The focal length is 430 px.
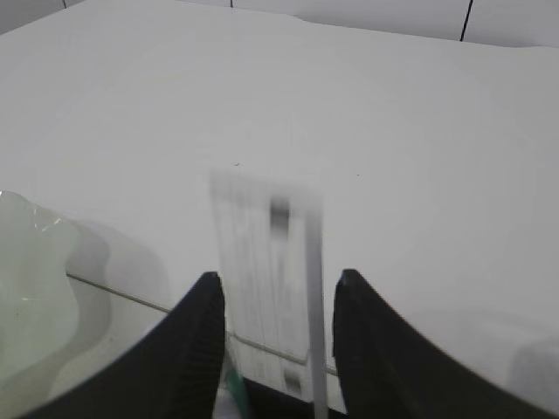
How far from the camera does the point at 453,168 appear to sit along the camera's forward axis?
16.26 inches

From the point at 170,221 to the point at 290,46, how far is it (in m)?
0.393

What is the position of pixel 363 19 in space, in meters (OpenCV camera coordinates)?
(0.138, -0.290, 0.720)

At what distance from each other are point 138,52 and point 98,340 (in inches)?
19.08

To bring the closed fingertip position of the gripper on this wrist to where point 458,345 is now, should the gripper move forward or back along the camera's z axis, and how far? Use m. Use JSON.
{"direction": "forward", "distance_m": 0.151}

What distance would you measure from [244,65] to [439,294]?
0.423 meters

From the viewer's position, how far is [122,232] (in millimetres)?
356

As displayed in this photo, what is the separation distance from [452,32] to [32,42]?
66.3cm

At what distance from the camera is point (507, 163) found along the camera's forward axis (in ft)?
1.369

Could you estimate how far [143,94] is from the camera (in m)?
0.542

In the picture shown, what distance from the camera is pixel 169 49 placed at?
0.651 meters

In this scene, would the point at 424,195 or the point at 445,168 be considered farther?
the point at 445,168

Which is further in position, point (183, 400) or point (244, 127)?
point (244, 127)

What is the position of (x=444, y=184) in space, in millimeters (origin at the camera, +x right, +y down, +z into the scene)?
(150, -8, 395)

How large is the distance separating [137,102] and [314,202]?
10.99 inches

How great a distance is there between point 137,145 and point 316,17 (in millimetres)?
443

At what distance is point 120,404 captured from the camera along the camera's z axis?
2.44 inches

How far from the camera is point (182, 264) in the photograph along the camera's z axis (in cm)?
32.7

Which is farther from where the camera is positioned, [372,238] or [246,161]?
[246,161]

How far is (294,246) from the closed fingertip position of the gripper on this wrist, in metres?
0.220

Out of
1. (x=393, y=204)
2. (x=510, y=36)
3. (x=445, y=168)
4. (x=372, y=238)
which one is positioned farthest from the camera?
(x=510, y=36)

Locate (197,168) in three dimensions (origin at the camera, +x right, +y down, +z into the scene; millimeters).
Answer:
(-82, -24, 421)

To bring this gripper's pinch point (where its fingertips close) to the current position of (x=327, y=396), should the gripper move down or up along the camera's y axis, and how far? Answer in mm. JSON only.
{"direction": "down", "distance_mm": 92}

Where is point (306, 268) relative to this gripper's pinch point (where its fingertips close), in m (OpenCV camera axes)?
(0.020, 0.031, 0.201)

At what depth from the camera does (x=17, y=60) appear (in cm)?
63.2

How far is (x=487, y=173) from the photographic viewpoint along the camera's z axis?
1.332 feet

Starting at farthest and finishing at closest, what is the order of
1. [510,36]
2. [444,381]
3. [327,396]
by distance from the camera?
[510,36]
[327,396]
[444,381]
